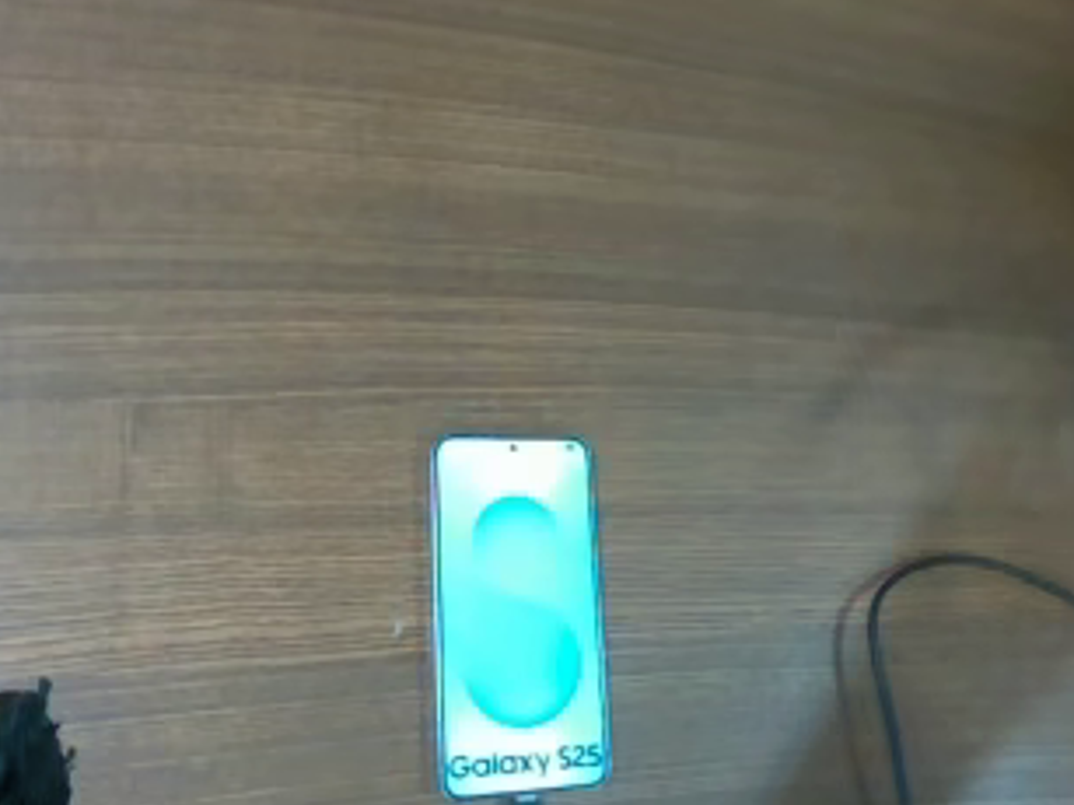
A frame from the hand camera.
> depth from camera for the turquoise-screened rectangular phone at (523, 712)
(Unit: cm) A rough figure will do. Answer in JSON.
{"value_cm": 46}
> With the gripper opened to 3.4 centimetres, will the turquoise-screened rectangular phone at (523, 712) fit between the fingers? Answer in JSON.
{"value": false}
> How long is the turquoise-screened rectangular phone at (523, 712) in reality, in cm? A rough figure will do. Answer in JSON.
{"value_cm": 14}
